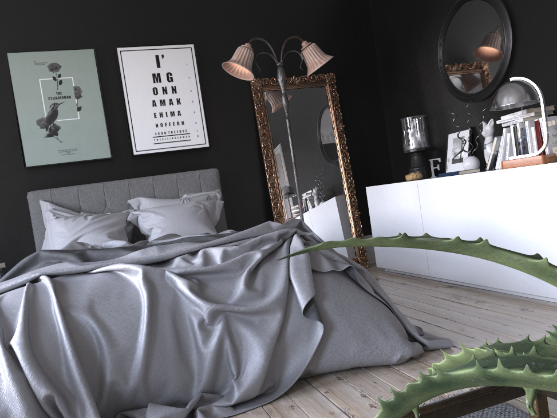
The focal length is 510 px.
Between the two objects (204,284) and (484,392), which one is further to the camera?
(204,284)

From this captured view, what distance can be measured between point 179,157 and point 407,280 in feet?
8.38

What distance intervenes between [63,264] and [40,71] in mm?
2750

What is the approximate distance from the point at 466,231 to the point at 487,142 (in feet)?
2.37

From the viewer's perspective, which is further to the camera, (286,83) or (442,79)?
(286,83)

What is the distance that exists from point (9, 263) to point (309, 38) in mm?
3833

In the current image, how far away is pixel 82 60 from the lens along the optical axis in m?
4.87

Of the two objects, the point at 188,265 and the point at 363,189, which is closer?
the point at 188,265

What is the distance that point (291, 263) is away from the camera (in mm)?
2632

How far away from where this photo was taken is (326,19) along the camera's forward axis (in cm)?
574

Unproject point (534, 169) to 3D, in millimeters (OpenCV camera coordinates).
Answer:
(1590, -243, 3164)

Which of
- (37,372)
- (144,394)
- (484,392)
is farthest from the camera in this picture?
(144,394)

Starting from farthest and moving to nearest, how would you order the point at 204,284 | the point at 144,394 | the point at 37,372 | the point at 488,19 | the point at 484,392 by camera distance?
the point at 488,19, the point at 204,284, the point at 144,394, the point at 37,372, the point at 484,392

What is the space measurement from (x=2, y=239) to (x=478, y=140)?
4416 mm

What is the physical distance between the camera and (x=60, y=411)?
209cm

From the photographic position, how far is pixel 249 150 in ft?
17.8

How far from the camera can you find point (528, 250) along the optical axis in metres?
3.30

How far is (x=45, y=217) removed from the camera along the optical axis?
4.57 m

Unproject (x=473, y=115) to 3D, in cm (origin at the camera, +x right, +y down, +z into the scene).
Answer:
(174, -83, 455)

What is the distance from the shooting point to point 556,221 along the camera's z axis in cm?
306

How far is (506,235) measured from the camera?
3463 millimetres

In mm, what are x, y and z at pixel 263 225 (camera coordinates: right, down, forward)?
(-90, 98, 3052)

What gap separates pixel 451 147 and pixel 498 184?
1.41 metres
